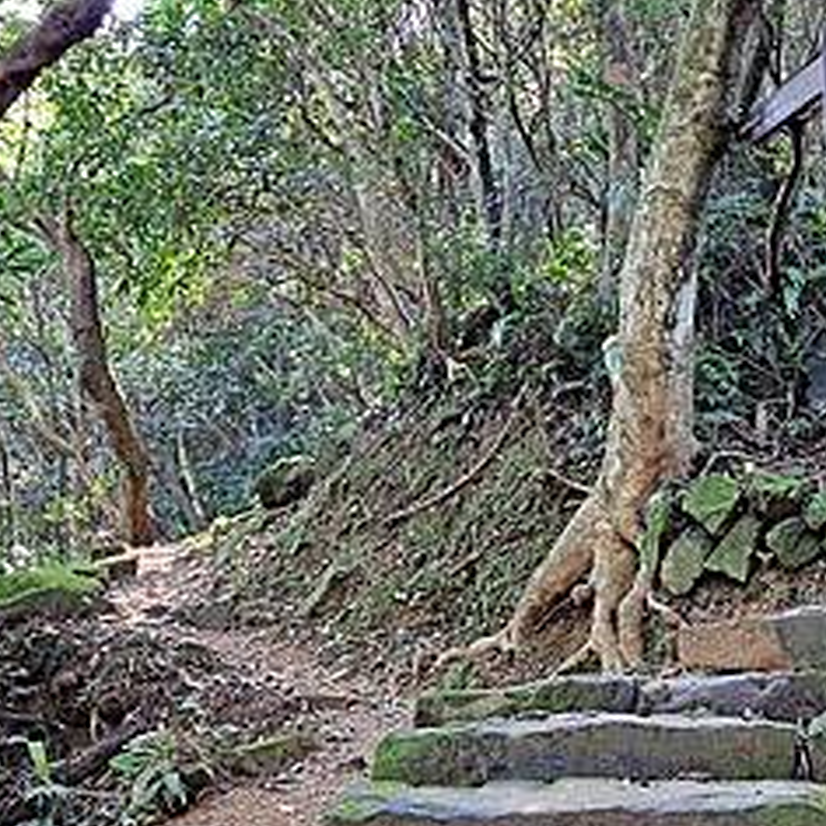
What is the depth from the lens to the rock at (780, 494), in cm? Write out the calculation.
Opposite edges: (746, 492), (814, 492)
True span across the view: about 29.8 cm
Span in the image = 814 - 746 = 68 px
Focal length: about 1440 px
Depth = focal length * true span / span in the image = 1440 * 29.8 / 68 = 631.1 cm
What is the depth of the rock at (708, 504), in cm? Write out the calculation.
Opposite edges: (712, 474), (712, 535)
True span across the view: about 27.1 cm
Span in the image = 535 - 474 = 61 px
Depth = focal length * true span / span in the image = 1440 * 27.1 / 61 = 639.7 cm
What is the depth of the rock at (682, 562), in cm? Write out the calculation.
Opposite edges: (700, 530), (667, 595)
True span across the view: about 31.9 cm
Span in the image = sqrt((700 - 667)^2 + (595 - 530)^2) = 73 px
Depth = focal length * true span / span in the image = 1440 * 31.9 / 73 = 629.3 cm
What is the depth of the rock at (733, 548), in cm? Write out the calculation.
Opposite edges: (753, 514), (724, 578)
True span across the view: about 30.5 cm
Span in the image = sqrt((753 - 724)^2 + (578 - 514)^2) = 70 px
Depth = focal length * true span / span in the image = 1440 * 30.5 / 70 = 627.4 cm
